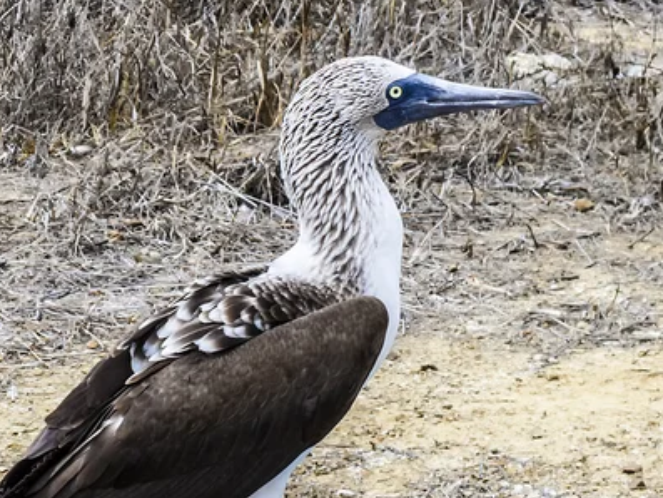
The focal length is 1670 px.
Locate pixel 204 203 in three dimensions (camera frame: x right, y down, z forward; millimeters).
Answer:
(-474, -171, 6244)

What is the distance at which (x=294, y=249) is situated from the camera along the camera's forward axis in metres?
4.28

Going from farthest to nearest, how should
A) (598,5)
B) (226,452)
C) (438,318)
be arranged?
(598,5) > (438,318) > (226,452)

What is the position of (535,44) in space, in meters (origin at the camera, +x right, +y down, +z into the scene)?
(0.92, -0.93, 7.61)

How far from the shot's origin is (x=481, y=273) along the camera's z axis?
5957 millimetres

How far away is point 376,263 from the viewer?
4.12 m

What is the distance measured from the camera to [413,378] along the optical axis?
17.0ft

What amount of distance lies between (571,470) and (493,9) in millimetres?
3443

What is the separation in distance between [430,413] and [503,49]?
2818mm

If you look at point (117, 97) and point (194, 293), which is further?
point (117, 97)

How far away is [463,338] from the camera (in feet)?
17.9

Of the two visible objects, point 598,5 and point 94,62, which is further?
point 598,5

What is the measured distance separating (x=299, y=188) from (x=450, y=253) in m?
1.87

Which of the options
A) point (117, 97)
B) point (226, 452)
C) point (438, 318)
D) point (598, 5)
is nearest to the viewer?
point (226, 452)

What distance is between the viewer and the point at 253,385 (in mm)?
3805

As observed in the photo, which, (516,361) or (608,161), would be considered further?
(608,161)

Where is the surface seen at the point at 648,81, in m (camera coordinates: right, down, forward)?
(1.37, -0.73, 7.28)

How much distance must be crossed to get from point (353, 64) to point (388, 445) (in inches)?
43.6

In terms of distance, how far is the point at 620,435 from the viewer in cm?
477

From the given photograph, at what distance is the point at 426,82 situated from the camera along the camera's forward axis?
434 centimetres

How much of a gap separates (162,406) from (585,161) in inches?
138

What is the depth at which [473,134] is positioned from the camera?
6.77 meters

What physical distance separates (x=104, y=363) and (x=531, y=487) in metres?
1.24
